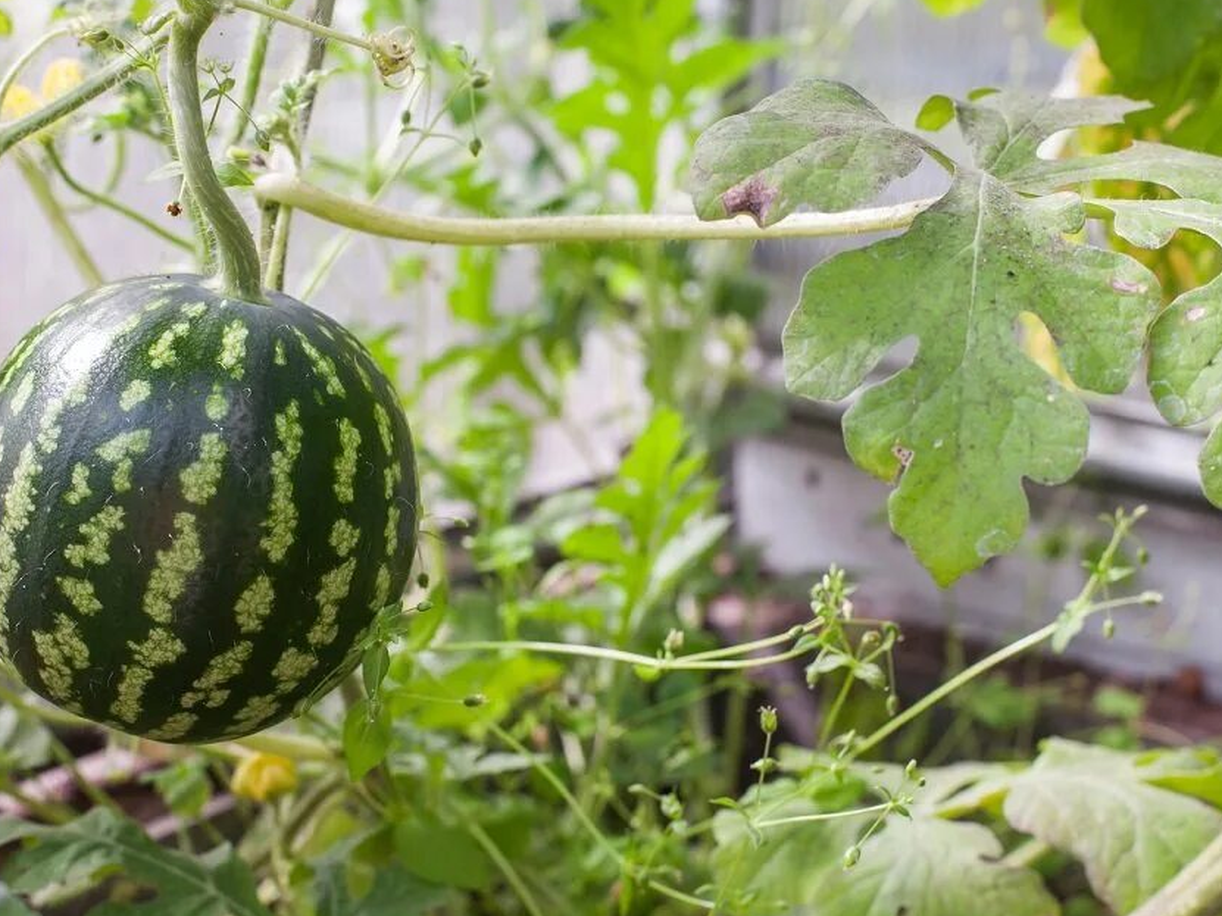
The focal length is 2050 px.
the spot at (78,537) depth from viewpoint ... 0.656 metres
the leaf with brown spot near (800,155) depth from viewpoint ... 0.693 metres
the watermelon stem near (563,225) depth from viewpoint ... 0.775 metres
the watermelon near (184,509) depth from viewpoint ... 0.652 metres
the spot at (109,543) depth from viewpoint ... 0.655 metres
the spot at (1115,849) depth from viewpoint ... 0.879 metres
